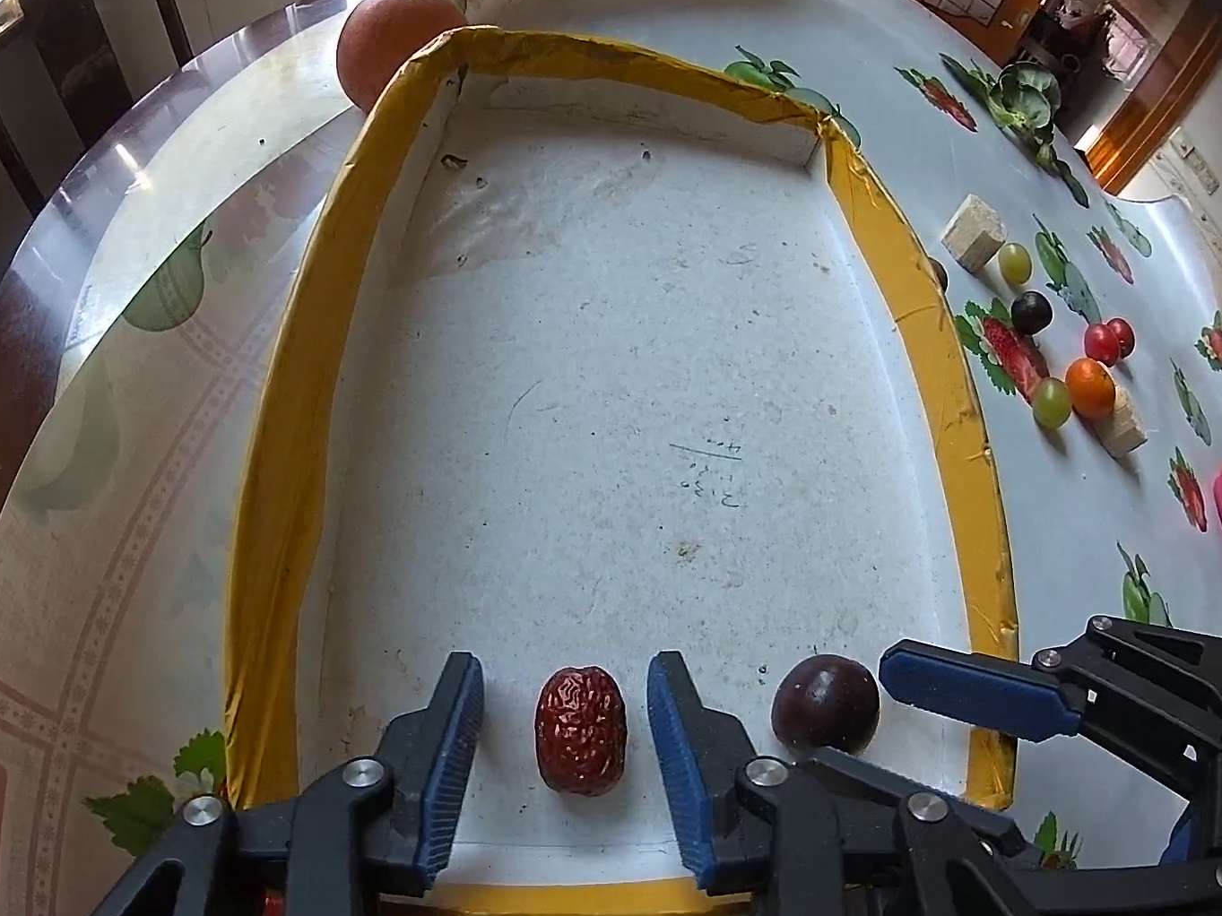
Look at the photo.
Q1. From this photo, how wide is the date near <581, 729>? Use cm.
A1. approximately 2.0 centimeters

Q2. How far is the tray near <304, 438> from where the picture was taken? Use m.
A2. approximately 0.111 meters

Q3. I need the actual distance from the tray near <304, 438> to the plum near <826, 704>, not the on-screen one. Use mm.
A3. approximately 133 millimeters

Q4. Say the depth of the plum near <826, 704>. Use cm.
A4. approximately 11.5 centimeters

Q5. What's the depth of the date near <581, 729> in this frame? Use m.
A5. approximately 0.111 meters

